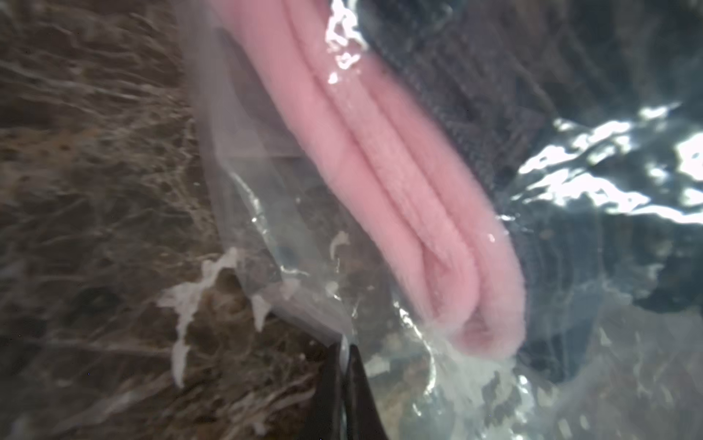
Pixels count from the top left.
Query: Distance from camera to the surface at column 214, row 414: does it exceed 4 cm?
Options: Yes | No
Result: Yes
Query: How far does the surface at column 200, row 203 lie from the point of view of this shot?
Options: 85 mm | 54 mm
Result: 85 mm
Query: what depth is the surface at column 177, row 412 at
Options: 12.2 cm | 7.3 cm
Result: 7.3 cm
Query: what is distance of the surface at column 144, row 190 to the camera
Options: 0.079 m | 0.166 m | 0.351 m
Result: 0.079 m
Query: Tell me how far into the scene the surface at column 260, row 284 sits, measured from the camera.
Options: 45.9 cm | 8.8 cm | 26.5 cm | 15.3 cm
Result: 8.8 cm
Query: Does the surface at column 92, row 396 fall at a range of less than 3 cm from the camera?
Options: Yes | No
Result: No
